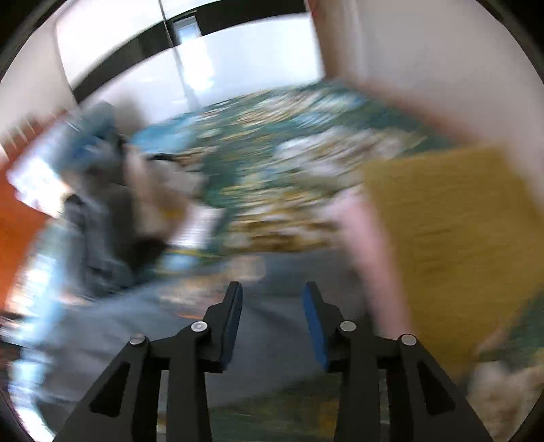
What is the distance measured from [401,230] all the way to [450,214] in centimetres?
4.9

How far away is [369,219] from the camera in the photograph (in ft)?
0.667

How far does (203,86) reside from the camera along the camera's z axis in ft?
4.121

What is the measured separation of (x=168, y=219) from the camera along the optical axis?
333 millimetres

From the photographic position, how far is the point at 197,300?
0.252 m

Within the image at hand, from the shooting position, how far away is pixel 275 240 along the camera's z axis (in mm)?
286

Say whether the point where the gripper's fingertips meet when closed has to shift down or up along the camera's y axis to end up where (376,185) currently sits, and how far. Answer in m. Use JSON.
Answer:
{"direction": "up", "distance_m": 0.080}

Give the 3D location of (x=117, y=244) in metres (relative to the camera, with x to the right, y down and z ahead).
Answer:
(-0.210, 0.015, 0.228)

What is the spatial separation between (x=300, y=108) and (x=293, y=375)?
0.752 m

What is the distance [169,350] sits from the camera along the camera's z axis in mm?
65

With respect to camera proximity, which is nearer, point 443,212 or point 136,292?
point 443,212

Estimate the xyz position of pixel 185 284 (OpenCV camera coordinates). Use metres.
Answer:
(-0.122, 0.073, 0.273)

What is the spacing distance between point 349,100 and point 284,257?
69.5 cm

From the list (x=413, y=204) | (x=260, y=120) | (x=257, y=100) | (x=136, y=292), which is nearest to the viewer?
(x=413, y=204)

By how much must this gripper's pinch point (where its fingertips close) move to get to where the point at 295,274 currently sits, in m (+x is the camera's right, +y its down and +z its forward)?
(0.028, 0.013, 0.115)

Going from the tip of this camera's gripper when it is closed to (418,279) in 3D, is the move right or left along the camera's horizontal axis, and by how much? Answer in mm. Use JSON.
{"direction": "right", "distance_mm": 97}

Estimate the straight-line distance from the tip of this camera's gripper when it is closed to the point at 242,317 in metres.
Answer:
0.115

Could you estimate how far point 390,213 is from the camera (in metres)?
0.148

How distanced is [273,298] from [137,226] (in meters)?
0.220

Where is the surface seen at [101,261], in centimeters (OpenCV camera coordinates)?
(-23.6, 3.9, 21.8)

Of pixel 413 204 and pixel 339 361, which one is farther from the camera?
pixel 413 204

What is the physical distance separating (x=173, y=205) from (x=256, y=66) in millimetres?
1482

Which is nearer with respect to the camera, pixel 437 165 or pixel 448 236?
pixel 448 236

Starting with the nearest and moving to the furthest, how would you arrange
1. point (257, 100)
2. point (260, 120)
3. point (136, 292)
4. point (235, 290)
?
point (235, 290) < point (136, 292) < point (260, 120) < point (257, 100)

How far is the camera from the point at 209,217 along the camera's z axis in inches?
13.26

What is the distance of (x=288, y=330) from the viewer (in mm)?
201

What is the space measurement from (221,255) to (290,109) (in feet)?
1.993
